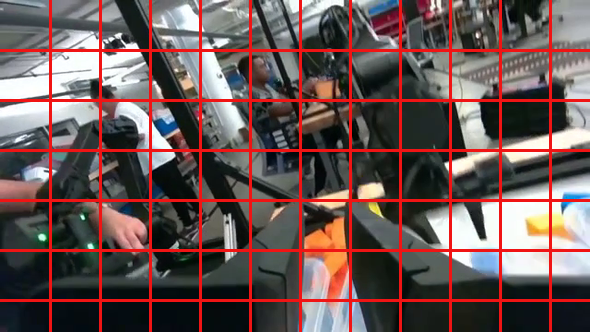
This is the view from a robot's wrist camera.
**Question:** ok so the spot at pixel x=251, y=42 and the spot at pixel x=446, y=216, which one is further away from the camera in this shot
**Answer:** the spot at pixel x=251, y=42

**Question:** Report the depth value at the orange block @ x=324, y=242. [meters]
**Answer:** 0.6m

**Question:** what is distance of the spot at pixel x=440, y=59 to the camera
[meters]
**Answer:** 5.1m

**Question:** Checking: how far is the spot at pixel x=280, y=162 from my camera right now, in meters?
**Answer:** 2.1m

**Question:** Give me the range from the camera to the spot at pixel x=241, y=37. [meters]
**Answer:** 5.3m

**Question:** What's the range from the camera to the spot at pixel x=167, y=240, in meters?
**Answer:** 0.8m

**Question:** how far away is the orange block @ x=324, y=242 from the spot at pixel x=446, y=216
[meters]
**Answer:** 0.2m

